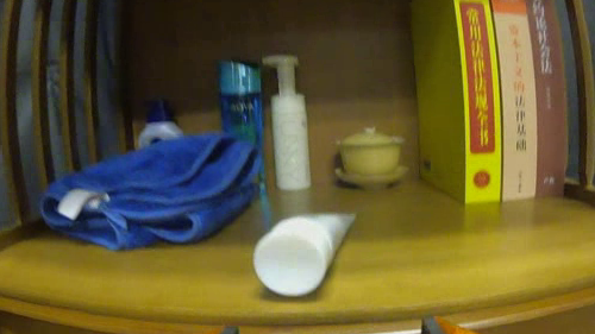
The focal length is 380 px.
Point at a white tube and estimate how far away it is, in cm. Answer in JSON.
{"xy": [298, 245], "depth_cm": 17.6}
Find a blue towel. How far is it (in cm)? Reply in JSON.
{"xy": [166, 191], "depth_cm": 27.9}
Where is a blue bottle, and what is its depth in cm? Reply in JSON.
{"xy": [235, 73], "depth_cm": 44.1}
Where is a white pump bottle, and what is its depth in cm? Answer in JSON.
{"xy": [287, 102], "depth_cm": 46.2}
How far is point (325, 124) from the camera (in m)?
0.503
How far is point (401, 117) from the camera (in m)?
0.500
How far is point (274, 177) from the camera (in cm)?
49.3
